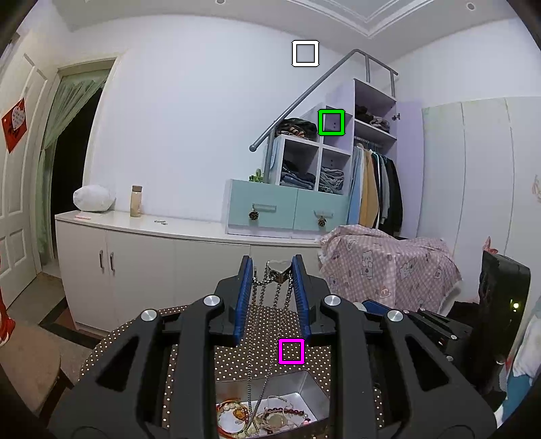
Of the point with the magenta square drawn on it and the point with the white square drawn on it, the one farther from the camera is the point with the white square drawn on it.
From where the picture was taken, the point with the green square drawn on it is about 139.1 cm away.
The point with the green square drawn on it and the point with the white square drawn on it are 76.4 cm apart.
